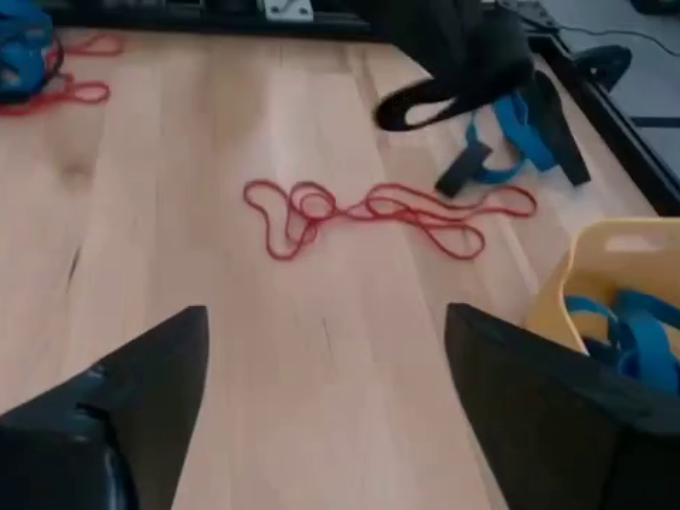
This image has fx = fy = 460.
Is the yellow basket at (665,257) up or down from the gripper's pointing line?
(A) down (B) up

A

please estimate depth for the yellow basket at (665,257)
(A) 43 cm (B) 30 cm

B

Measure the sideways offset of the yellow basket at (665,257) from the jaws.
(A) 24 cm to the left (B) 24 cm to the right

B

